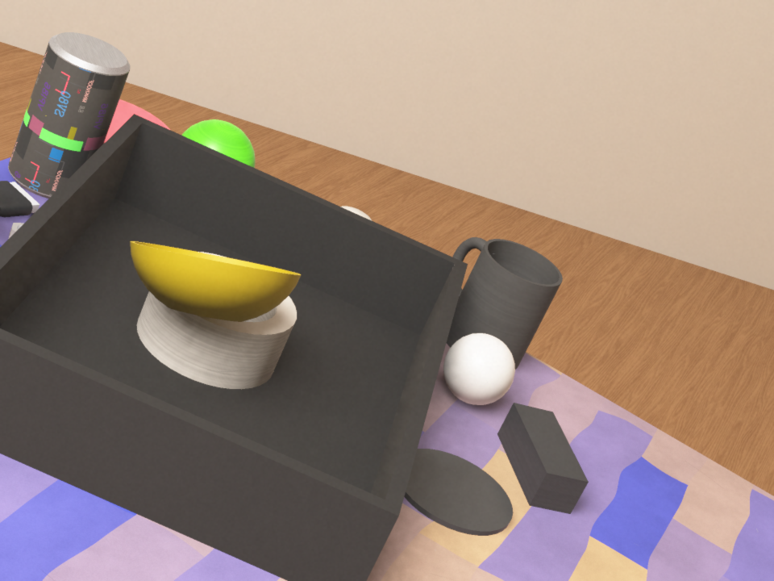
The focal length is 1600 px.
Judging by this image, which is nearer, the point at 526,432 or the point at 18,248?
the point at 18,248

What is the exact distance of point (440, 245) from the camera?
3.850m

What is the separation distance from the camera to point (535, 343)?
359.1 cm

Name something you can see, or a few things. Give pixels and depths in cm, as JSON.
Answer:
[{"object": "block", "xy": [542, 458], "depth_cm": 118.2}, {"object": "bowl", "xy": [210, 282], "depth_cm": 104.6}]

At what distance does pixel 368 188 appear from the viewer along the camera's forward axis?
3978 mm

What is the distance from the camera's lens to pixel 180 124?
151.61 inches

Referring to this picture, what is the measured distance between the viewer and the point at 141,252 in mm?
1063

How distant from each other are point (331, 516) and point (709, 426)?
2725mm

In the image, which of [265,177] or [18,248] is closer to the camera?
[18,248]

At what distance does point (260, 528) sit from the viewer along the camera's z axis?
0.975 m

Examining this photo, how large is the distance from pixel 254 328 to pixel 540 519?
251mm

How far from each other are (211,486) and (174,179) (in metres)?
0.413

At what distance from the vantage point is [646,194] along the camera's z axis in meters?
4.307

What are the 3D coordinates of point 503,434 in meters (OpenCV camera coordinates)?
(0.090, 0.112, 1.244)

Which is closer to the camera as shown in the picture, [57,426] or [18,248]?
[57,426]

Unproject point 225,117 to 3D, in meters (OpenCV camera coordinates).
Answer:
(-0.403, -0.432, 4.003)

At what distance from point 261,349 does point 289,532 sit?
200mm

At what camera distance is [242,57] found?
3.954 metres
